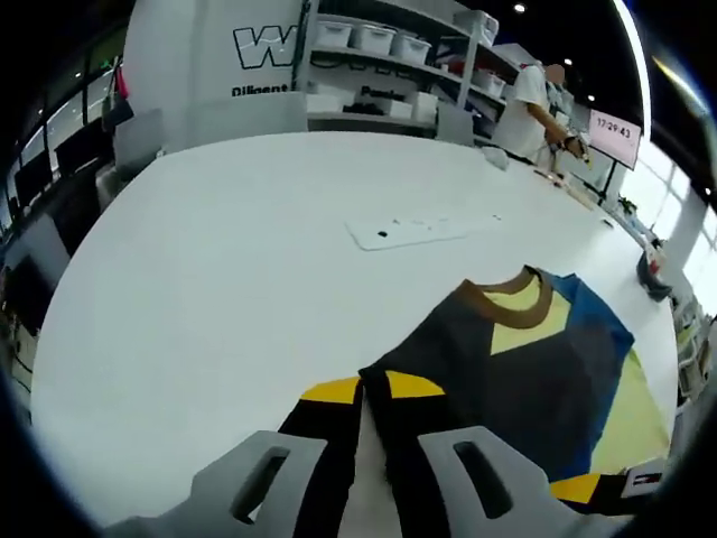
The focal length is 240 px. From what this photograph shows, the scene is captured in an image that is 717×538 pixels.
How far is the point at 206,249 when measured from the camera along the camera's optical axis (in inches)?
8.18

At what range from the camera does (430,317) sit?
178 mm

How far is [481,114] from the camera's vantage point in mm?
2445

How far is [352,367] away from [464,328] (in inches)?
3.62

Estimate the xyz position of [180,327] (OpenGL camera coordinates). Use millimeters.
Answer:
(-142, -46, -140)

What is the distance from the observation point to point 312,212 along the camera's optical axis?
0.910 ft

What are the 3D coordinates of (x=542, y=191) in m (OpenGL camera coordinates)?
(0.641, 0.279, -0.638)

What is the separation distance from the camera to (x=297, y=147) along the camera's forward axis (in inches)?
19.77

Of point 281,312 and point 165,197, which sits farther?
point 165,197

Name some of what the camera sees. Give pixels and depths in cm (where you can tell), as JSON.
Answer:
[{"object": "brown collar", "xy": [506, 295], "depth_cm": 20.5}, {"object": "white table", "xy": [224, 291], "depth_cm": 17.4}, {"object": "garment", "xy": [527, 370], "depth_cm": 14.3}, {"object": "screen", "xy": [613, 127]}, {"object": "white wall sign", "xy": [267, 47]}]

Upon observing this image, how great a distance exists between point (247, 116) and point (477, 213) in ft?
2.539

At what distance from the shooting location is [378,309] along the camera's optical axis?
184mm

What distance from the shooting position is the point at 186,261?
0.626 ft

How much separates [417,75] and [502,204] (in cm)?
265.0

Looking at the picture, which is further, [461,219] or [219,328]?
[461,219]

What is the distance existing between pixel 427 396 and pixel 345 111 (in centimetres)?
205.4

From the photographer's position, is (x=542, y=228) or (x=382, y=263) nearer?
(x=382, y=263)

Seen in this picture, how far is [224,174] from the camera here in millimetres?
356
